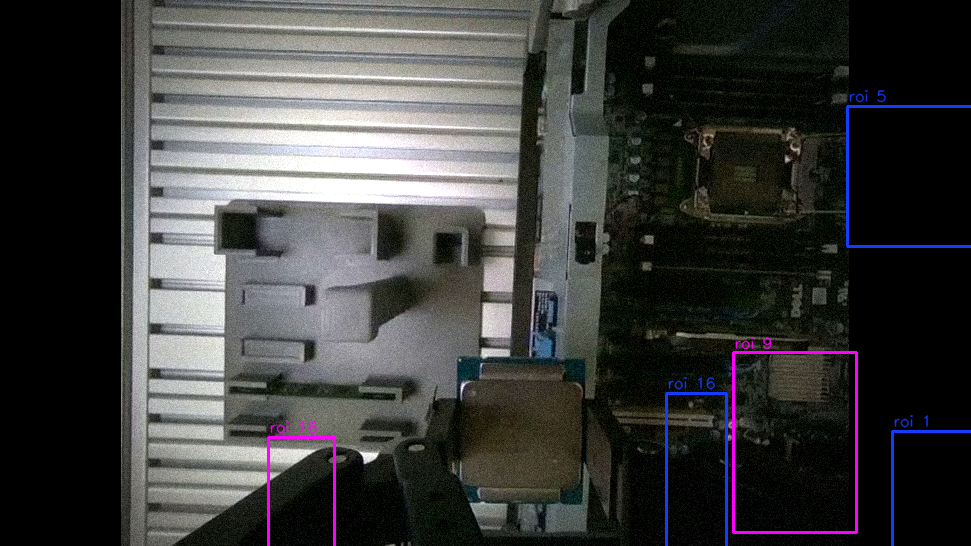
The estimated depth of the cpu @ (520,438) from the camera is 15.7cm.
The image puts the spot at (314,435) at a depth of 38.7cm.
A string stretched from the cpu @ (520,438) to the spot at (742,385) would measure 28.9cm.
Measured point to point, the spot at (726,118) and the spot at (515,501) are 33.6cm apart.
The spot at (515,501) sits 16.0cm from the camera.
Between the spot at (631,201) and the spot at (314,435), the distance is 33.0cm.
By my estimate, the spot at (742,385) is 36.5cm from the camera.
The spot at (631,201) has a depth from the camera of 35.7cm.
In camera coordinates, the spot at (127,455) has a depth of 39.6cm.
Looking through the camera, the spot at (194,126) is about 38.2cm away.
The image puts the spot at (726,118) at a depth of 35.4cm.
